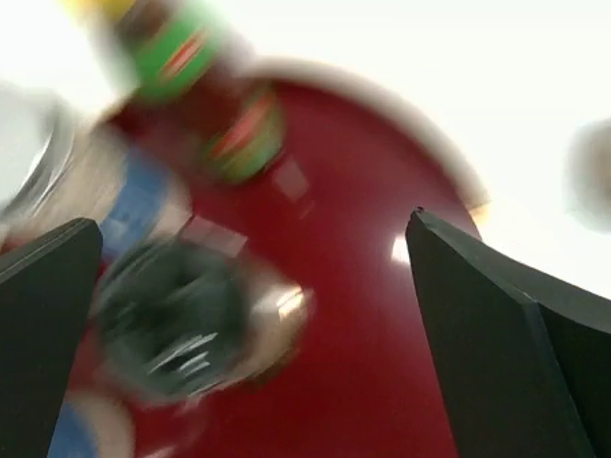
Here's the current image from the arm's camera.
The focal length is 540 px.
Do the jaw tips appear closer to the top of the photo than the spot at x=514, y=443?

Yes

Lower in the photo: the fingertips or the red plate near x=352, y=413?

The red plate near x=352, y=413

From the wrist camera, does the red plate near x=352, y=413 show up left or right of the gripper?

Right

